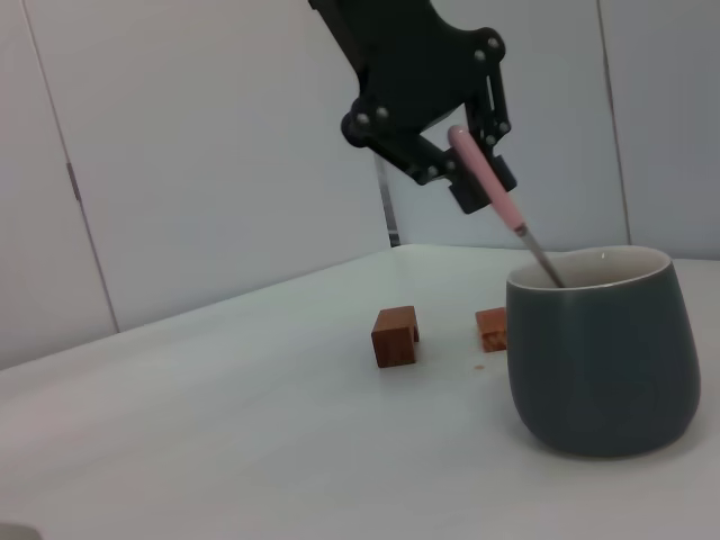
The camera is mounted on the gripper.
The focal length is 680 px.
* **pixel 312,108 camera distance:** 93.2cm
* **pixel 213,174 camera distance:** 87.8cm
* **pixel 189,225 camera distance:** 87.2cm
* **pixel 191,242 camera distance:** 87.6cm
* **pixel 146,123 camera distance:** 83.3cm
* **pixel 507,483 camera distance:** 33.1cm
